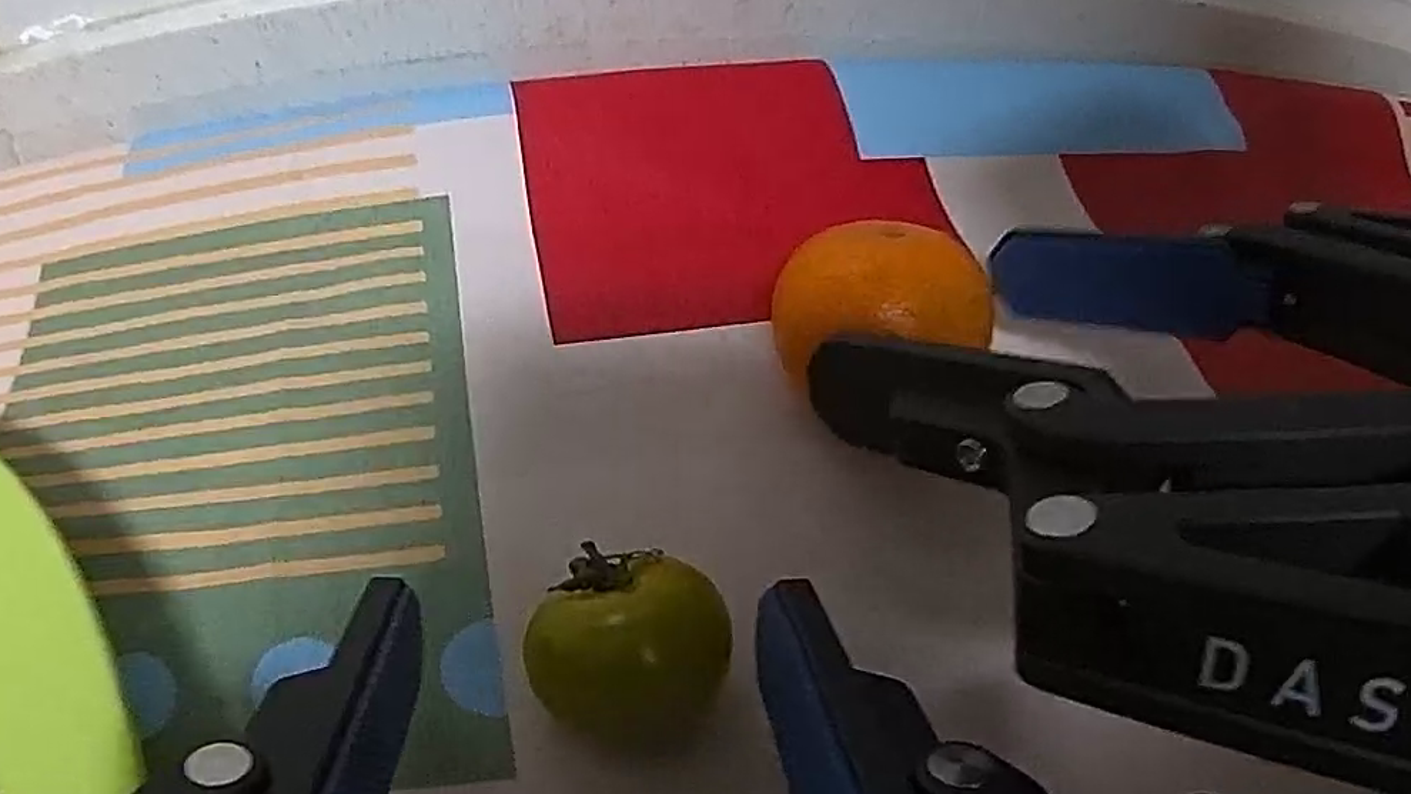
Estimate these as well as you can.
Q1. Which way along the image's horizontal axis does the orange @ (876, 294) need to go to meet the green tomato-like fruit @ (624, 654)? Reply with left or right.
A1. Left.

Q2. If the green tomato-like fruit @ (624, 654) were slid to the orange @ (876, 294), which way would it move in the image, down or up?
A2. Up.

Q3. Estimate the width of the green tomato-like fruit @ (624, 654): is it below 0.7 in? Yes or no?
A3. No.

